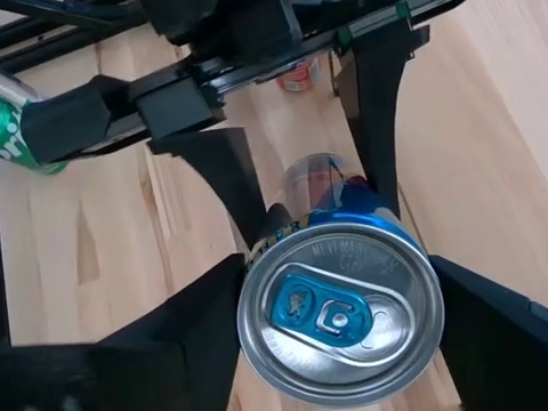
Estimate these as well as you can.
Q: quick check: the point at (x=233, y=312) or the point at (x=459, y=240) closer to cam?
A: For the point at (x=233, y=312) versus the point at (x=459, y=240), closer to the camera is the point at (x=233, y=312).
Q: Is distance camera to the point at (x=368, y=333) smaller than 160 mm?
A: yes
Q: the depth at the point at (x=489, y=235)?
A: The estimated depth of the point at (x=489, y=235) from the camera is 270 mm.
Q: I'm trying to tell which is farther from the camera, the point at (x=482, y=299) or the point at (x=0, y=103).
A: Given the point at (x=482, y=299) and the point at (x=0, y=103), the farther one from the lens is the point at (x=0, y=103).
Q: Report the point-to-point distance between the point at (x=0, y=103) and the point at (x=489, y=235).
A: The actual distance between the point at (x=0, y=103) and the point at (x=489, y=235) is close to 532 mm.
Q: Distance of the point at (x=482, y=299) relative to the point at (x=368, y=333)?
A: The actual distance between the point at (x=368, y=333) and the point at (x=482, y=299) is close to 27 mm.
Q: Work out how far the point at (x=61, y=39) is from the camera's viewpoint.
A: The range from the camera to the point at (x=61, y=39) is 587 mm.
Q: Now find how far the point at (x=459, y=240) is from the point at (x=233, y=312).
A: Between the point at (x=233, y=312) and the point at (x=459, y=240), the distance is 243 mm.
